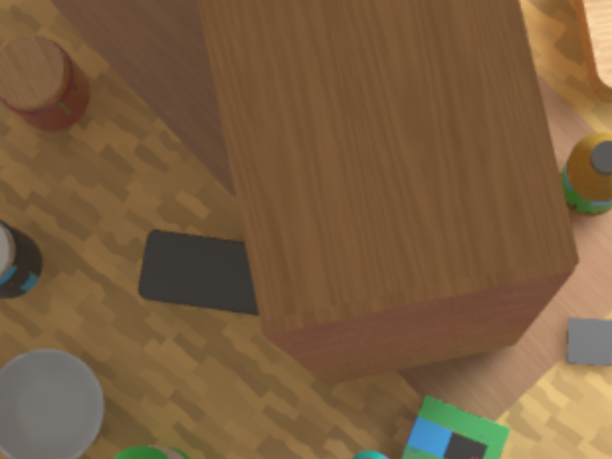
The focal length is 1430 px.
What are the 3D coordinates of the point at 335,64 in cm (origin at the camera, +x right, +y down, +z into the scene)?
(1.8, -10.1, 87.5)

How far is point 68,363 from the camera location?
142.0cm

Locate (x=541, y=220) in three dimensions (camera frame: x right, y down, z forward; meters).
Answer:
(0.141, -0.005, 0.849)

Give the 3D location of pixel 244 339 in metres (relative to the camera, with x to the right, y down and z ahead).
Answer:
(-0.061, 0.110, 1.429)

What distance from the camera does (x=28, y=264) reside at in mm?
1404

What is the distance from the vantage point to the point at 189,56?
1480 mm

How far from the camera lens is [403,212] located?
857 millimetres

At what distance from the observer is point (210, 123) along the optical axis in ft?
4.813

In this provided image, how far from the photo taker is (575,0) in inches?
57.01

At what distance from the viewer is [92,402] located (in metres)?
1.419

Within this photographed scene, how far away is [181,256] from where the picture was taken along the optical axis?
1.439 m

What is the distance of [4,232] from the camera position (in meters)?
1.357
